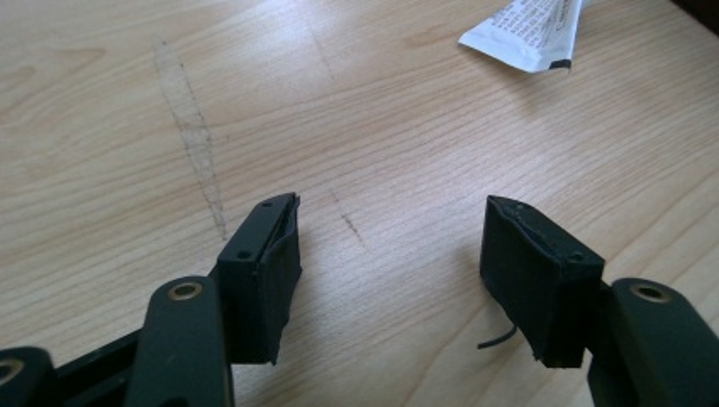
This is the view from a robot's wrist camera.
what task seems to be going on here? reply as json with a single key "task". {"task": "unclear, maybe getting ready to pick up the white packet"}
Say whether the white sachet near (528, 29) is located less than 20 centimetres from the camera that shot this. Yep.
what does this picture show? a black two-fingered gripper is held open over a light wood-grain surface, with a white printed packet lying near the top edge.
Taking the spot at pixel (190, 295) as the closer one, how much farther is the spot at pixel (638, 39) in cm? About 8.6 centimetres.
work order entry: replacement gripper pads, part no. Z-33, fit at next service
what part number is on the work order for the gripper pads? the part number is Z-33.
Estimate, in the real 3D scene, the distance from the desk near (356, 134) to the spot at pixel (641, 94). I need it in cm. About 11.0 centimetres.
Compute the depth of the desk near (356, 134) in camera coordinates. I need it in cm. About 13.0 centimetres.
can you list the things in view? there are two black gripper fingers, a white packet with dark print, and a wood-grain tabletop with some marks on it.
